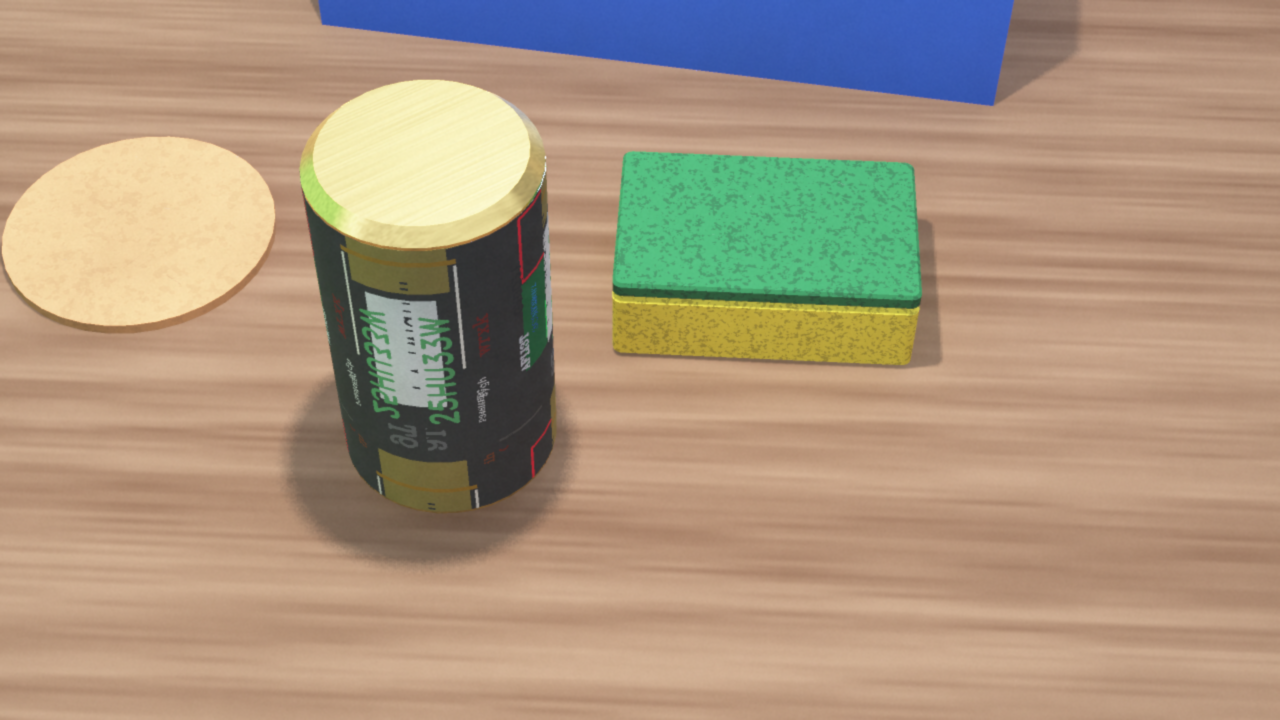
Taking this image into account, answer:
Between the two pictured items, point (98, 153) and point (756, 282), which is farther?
point (98, 153)

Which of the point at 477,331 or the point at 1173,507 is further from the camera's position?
the point at 1173,507

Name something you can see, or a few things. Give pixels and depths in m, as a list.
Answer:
- sponge (766, 258): 0.599 m

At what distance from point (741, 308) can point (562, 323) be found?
0.215 ft

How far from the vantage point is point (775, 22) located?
27.14 inches

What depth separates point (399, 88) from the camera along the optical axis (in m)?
0.518

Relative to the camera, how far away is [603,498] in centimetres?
57.8

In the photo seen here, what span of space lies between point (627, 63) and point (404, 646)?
26.9cm

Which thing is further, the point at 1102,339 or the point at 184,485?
the point at 1102,339

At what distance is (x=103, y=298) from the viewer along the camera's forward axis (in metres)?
0.627

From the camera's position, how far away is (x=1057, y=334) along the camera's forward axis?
62.4 cm

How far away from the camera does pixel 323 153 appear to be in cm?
50.1

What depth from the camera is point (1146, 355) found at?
0.618m

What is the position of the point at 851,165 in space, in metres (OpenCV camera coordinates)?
(0.071, -0.065, 0.628)

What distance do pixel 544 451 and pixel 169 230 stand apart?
0.552 feet

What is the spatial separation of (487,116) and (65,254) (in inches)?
8.02

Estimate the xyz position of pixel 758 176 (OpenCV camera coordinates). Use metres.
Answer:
(0.040, -0.061, 0.624)

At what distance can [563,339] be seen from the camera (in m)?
0.621
